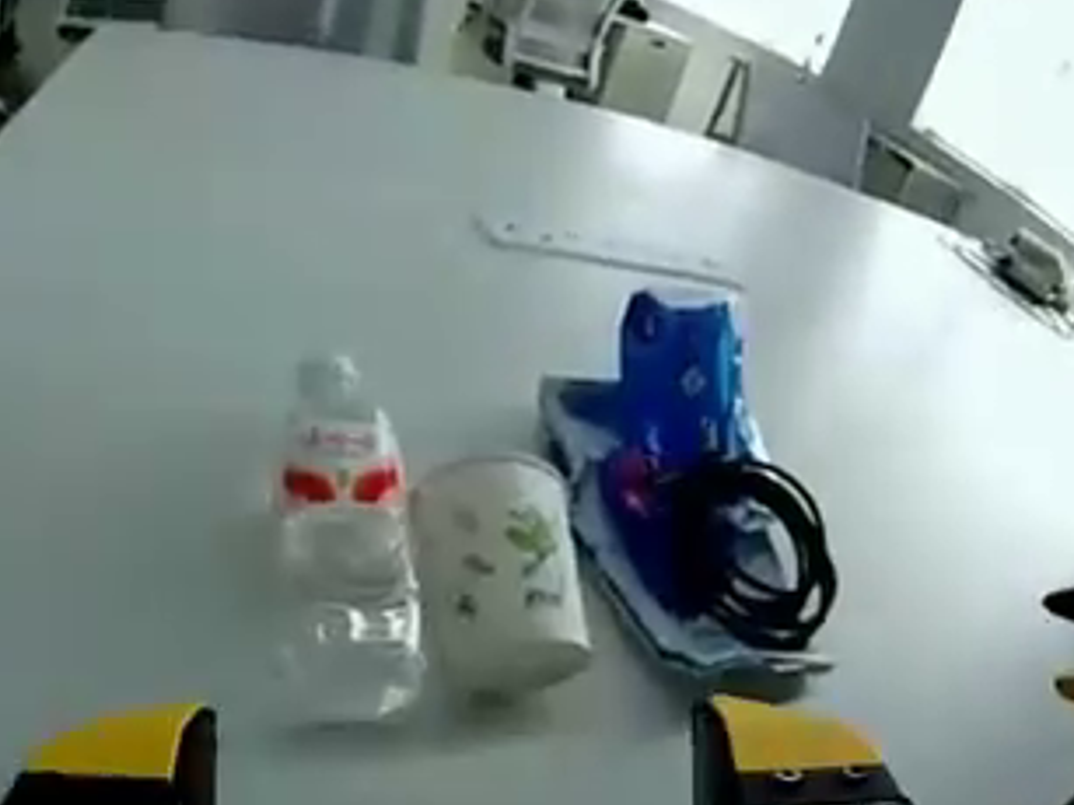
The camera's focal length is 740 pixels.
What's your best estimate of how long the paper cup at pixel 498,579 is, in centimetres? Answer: approx. 9.1 cm
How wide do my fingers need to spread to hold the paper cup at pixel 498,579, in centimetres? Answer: approx. 5.9 cm
